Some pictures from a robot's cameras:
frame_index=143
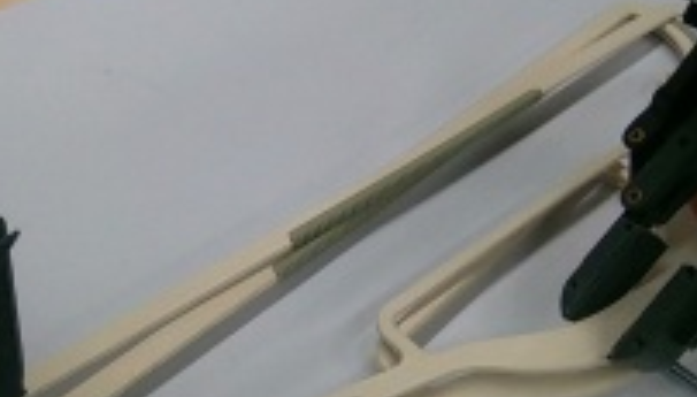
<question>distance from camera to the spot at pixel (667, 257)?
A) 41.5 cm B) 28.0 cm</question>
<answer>B) 28.0 cm</answer>
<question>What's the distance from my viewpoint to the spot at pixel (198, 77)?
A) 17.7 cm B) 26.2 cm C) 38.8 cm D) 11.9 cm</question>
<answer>C) 38.8 cm</answer>
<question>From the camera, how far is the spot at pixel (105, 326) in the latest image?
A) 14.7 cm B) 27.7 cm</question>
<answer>B) 27.7 cm</answer>
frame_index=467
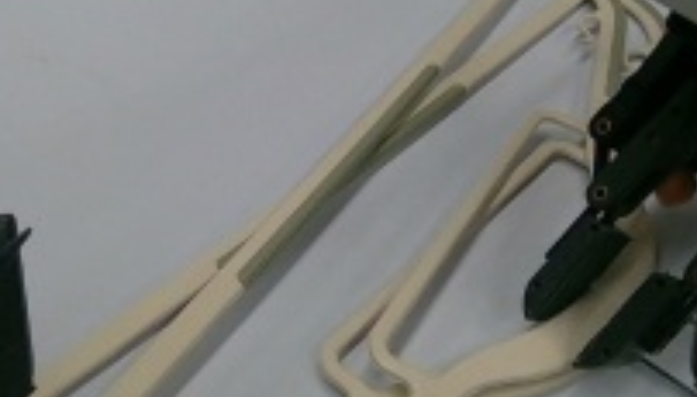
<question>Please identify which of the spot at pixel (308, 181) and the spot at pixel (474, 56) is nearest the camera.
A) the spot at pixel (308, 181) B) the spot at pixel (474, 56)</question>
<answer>A) the spot at pixel (308, 181)</answer>
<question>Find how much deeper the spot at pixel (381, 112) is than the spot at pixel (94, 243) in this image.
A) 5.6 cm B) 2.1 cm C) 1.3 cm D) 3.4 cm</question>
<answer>A) 5.6 cm</answer>
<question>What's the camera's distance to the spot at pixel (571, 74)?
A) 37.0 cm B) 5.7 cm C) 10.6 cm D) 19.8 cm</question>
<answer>A) 37.0 cm</answer>
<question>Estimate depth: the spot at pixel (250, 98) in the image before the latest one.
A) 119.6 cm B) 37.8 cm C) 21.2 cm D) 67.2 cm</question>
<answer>B) 37.8 cm</answer>
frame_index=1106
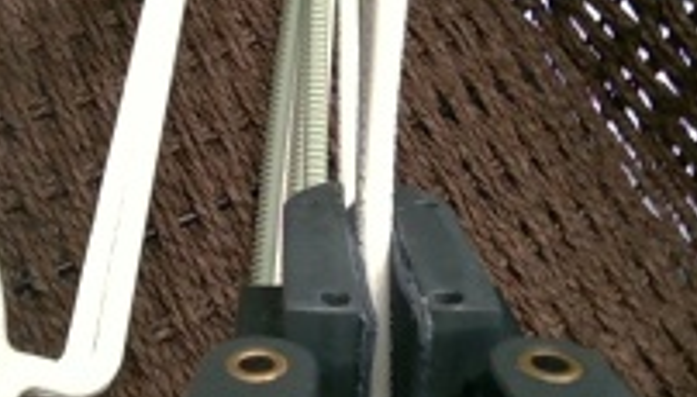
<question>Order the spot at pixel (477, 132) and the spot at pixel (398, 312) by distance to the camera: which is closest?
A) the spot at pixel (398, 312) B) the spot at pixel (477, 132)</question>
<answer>A) the spot at pixel (398, 312)</answer>
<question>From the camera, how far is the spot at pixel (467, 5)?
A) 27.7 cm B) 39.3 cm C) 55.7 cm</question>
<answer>A) 27.7 cm</answer>
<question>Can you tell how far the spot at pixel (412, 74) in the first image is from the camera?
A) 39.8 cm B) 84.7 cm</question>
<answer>A) 39.8 cm</answer>
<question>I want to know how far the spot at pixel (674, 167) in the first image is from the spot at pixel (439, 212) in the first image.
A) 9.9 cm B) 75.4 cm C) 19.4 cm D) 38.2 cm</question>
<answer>A) 9.9 cm</answer>
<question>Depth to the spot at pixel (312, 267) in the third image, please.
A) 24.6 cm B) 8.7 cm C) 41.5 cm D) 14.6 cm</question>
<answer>B) 8.7 cm</answer>
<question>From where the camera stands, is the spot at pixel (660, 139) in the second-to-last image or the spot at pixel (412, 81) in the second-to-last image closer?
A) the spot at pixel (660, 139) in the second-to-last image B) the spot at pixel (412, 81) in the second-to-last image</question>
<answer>A) the spot at pixel (660, 139) in the second-to-last image</answer>
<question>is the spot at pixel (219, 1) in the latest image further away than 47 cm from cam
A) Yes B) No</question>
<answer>B) No</answer>
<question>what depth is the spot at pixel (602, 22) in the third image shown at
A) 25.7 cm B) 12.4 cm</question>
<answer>A) 25.7 cm</answer>
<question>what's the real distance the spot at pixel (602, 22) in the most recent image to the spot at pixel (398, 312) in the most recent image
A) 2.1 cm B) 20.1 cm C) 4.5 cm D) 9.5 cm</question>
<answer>B) 20.1 cm</answer>
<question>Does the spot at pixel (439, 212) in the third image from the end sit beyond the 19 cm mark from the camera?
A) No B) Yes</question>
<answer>B) Yes</answer>
